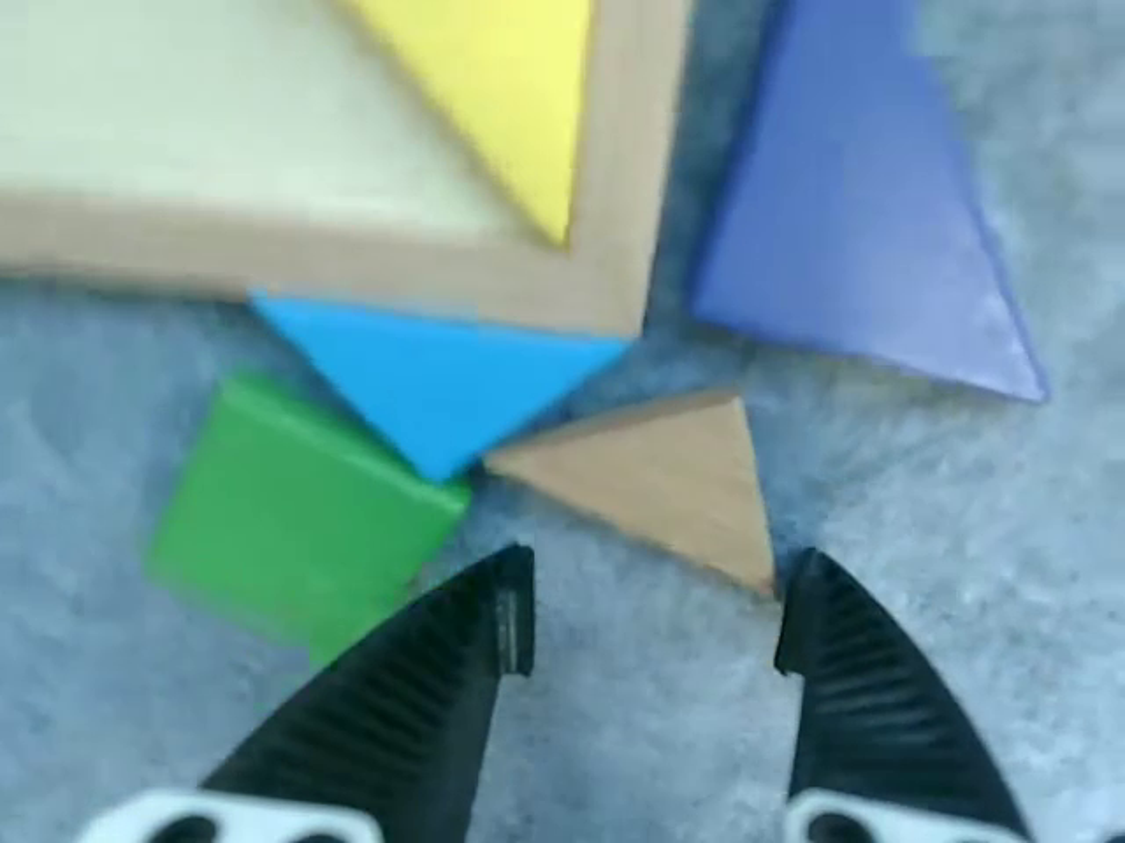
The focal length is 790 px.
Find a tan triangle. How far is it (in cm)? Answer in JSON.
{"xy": [660, 476], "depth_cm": 10.9}
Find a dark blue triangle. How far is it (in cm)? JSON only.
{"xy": [862, 230], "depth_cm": 9.5}
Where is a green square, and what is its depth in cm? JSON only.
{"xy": [301, 517], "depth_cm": 11.6}
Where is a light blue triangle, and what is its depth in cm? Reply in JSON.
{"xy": [431, 376], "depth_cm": 10.5}
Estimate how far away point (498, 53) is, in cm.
8.8
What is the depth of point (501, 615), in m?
0.112
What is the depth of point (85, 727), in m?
0.139
